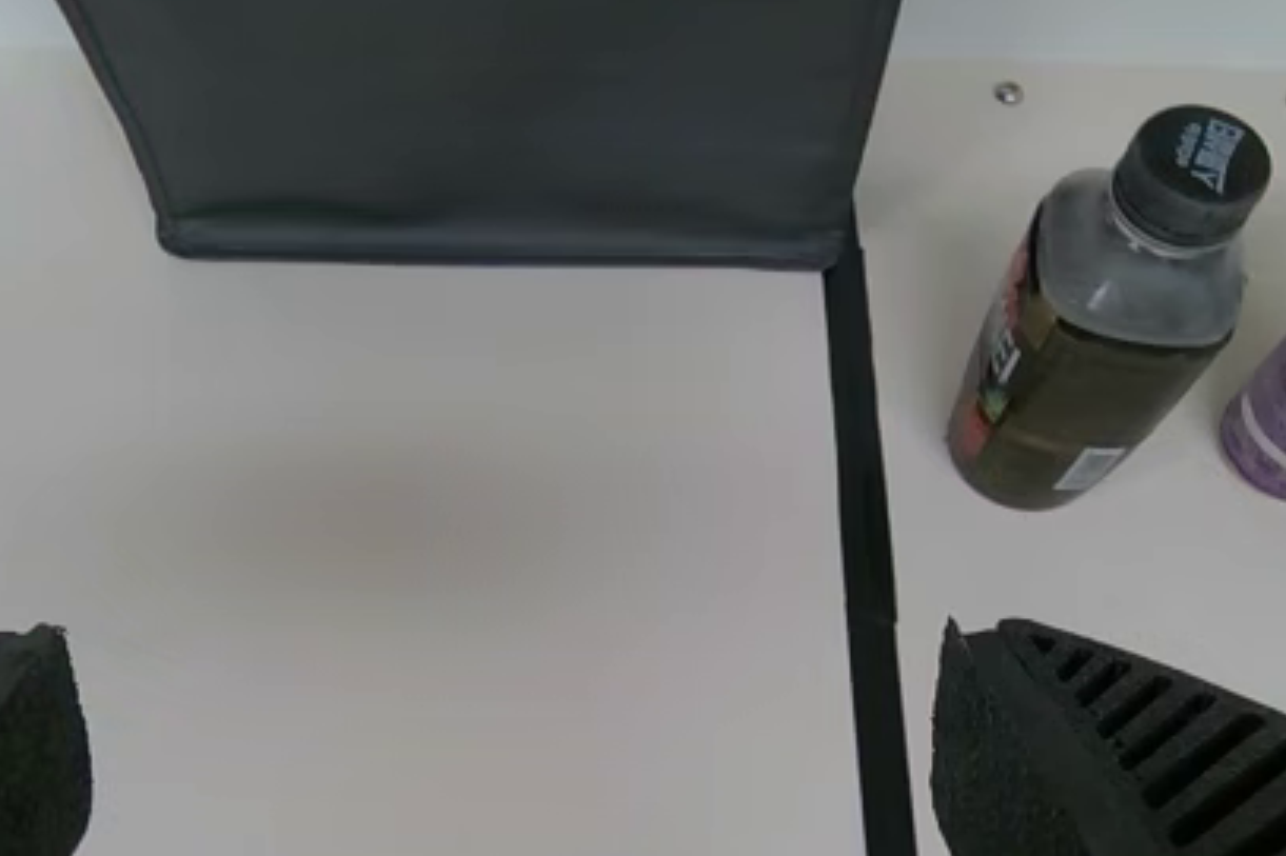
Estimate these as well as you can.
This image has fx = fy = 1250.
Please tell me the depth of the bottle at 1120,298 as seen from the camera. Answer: 38.3cm
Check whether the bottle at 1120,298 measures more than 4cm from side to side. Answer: yep
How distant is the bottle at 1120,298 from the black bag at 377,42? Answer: 27.2cm
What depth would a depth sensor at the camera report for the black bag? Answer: 44.6cm
